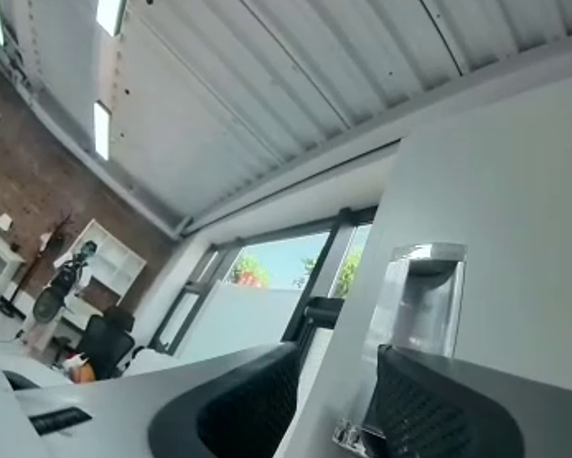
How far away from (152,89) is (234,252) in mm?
1850

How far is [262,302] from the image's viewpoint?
1.785 m

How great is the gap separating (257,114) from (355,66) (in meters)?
0.804

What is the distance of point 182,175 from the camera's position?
118.66 inches

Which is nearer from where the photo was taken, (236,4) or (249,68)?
(236,4)

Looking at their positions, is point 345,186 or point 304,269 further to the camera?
point 304,269

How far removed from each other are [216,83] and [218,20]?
1.494 ft

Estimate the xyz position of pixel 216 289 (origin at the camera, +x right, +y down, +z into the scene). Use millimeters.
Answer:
(-723, 619, 2575)

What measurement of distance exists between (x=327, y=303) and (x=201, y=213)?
292.3 centimetres

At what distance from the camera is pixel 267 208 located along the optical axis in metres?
2.044

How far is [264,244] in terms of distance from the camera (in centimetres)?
245.1

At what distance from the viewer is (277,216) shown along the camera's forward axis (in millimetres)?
2073

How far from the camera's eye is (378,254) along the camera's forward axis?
6.85 inches

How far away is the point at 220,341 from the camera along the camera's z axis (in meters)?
1.875

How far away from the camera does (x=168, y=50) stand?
5.093 feet

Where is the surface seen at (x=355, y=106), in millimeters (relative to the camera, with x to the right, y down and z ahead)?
(377, -706, 1288)

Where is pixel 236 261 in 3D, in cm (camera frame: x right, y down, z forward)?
(-54.1, 34.9, 273.7)

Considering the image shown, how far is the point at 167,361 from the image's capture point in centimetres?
108.8

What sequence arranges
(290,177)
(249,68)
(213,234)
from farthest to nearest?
(213,234) → (290,177) → (249,68)

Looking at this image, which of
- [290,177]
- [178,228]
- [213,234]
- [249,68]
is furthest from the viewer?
[178,228]

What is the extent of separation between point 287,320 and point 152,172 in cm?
297.7

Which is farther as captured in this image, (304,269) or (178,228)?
(178,228)

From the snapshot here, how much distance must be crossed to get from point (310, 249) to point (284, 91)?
42.26 inches
